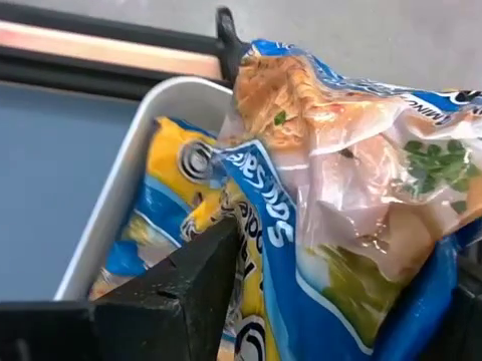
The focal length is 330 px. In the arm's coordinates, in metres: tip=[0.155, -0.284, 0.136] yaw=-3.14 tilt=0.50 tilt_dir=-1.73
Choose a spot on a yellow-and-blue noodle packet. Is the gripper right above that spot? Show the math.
Yellow-and-blue noodle packet: at (383, 191)
Where the gripper would land: (311, 234)
Offset right in the picture: about 0.008 m
Offset up in the picture: about 0.011 m
Picture right, in the arm's axes = (cos(yaw), sin(yaw)) = (cos(-3.14), sin(-3.14)) = (-1.000, -0.002)
Picture up, in the arm's axes = (-sin(yaw), cos(yaw)) = (0.002, -1.000)
Move = offset right * picture right + offset up * picture up = 0.008 * (-1.000, -0.002) + 0.011 * (0.002, -1.000) = (-0.008, -0.011) m
New position = tip + move = (0.155, -0.284) + (-0.008, -0.011) = (0.147, -0.295) m
Length of the move = sqrt((-0.008)^2 + (-0.011)^2) = 0.014 m
Lined up (within 0.02 m)? 0.014 < 0.02, so yes
